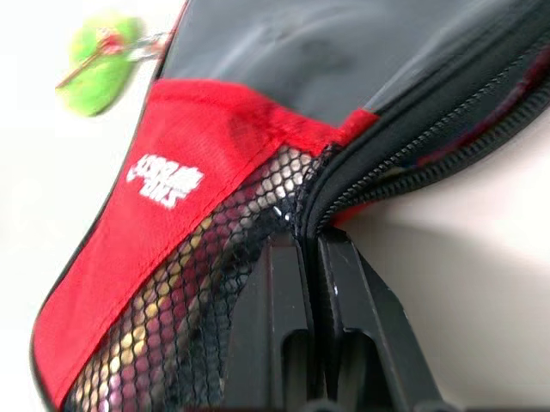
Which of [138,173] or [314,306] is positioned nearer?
[314,306]

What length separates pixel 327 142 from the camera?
96mm

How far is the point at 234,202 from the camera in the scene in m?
0.103

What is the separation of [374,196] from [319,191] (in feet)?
0.057

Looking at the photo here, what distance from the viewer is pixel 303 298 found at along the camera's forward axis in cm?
6.7

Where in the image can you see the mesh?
(173, 326)

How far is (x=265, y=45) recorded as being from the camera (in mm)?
130

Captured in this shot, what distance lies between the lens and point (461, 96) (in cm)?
7.9

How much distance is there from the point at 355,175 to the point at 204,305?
56 mm

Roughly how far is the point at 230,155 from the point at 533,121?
0.086 m

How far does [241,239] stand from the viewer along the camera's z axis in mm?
100

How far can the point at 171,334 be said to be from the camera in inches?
3.90

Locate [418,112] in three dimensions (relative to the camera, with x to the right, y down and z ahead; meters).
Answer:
(0.034, -0.021, 0.077)

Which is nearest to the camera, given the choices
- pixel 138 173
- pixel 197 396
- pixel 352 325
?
pixel 352 325

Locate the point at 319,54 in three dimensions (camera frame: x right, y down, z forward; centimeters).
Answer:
(1.7, -5.2, 11.6)

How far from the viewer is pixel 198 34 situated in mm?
151

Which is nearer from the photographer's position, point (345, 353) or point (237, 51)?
point (345, 353)
